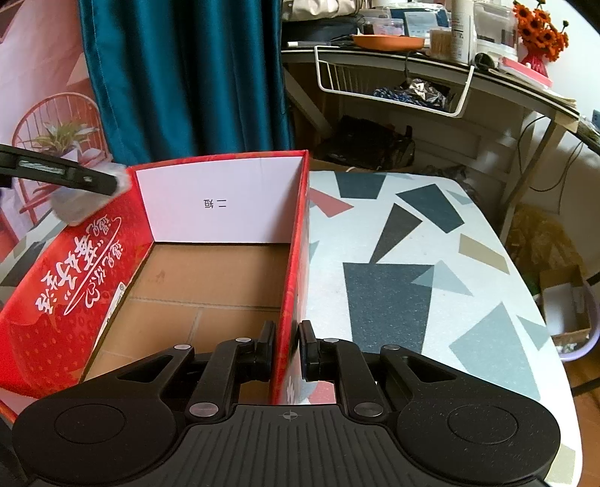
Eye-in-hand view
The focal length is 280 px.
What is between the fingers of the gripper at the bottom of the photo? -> The side wall of a cardboard box
is the camera less than 10 inches away from the spot at (72, 139) -> No.
Not the pixel distance, the real one: how far is the case near (75, 204) from the spot at (72, 139)? (Unit: inches) -> 38.8 inches.
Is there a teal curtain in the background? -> Yes, there is
Tell me whether the spot at (153, 84) is closer to the camera than the case near (75, 204). -> No.
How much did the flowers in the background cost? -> Can't tell from the photo
